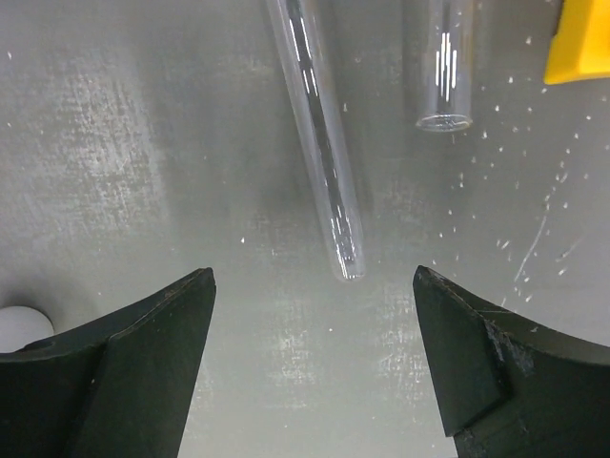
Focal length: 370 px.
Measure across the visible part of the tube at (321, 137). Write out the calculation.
Actual size: about 1.9 cm
Edges: (301, 142), (343, 132)
Size in the image = sqrt((343 - 301)^2 + (142 - 132)^2) = 43 px
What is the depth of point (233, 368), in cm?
22.1
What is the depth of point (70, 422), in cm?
6.5
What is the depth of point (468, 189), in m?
0.175
